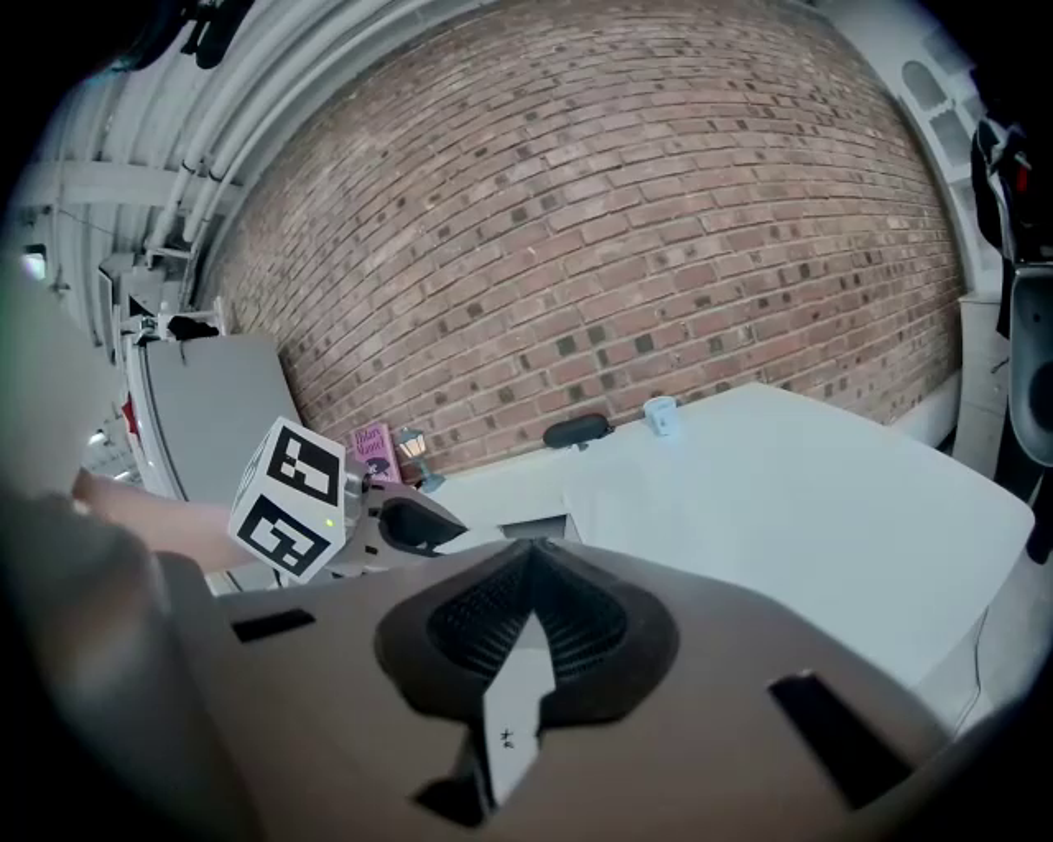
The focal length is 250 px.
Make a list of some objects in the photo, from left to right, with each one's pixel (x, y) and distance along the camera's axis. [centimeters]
1. pink book: [372, 444], 72.6 cm
2. light blue cup: [660, 413], 47.5 cm

